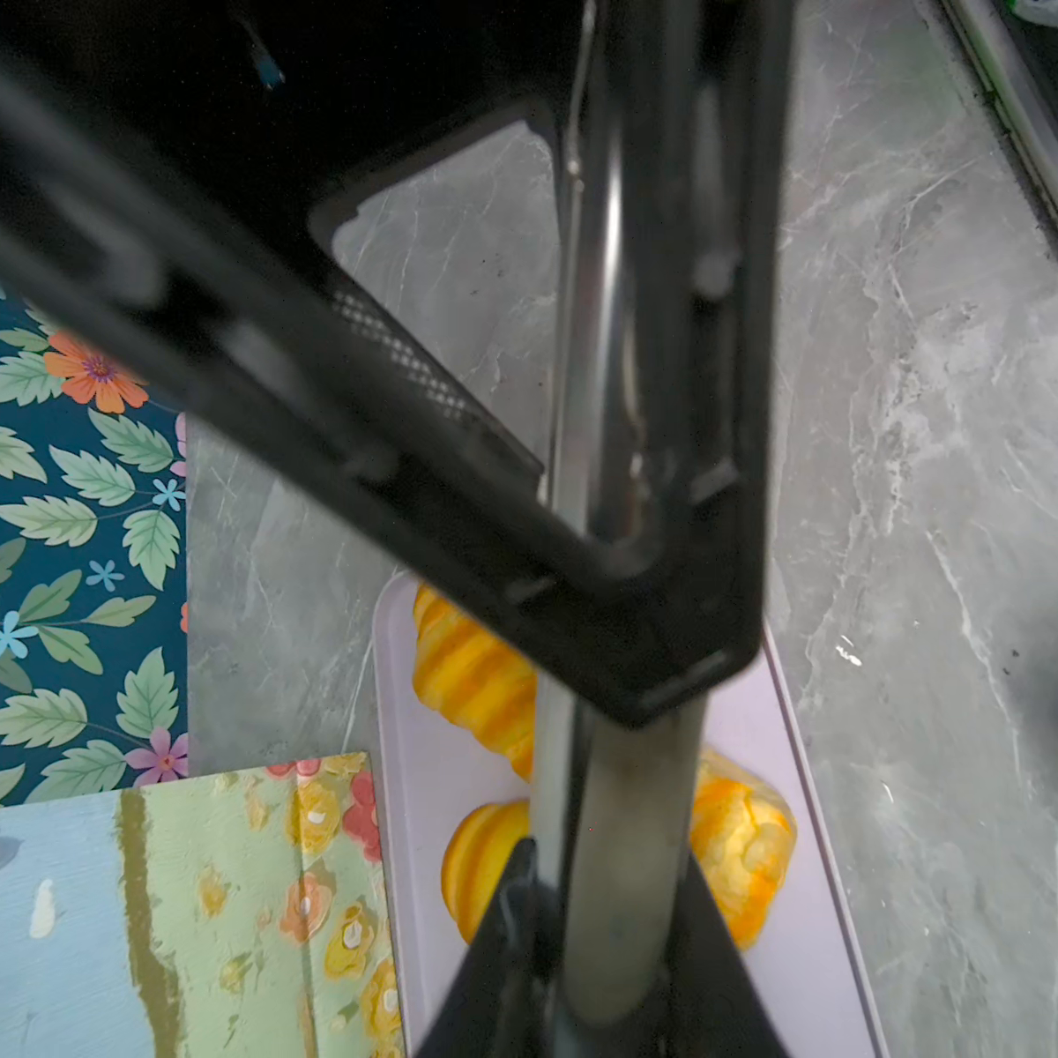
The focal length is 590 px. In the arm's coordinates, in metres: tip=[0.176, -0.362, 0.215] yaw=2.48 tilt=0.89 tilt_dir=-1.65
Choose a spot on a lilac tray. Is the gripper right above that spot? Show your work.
Lilac tray: at (440, 773)
Where the gripper would land: (858, 756)
Error right in the picture ≈ -0.249 m
Error up in the picture ≈ -0.019 m
Picture right, in the arm's axes = (cos(yaw), sin(yaw)) = (cos(2.48), sin(2.48)) = (-0.789, 0.614)
Picture up, in the arm's axes = (-sin(yaw), cos(yaw)) = (-0.614, -0.789)
Move = error right × picture right + error up × picture up = -0.249 × (-0.789, 0.614) + (-0.019) × (-0.614, -0.789) = (0.208, -0.138) m
Goal = tip + move = (0.176, -0.362) + (0.208, -0.138) = (0.384, -0.500) m
Length of the move = √(0.208² + (-0.138)²) = 0.250 m
Lined up (within 0.02 m)? 0.250 ≥ 0.02, so no
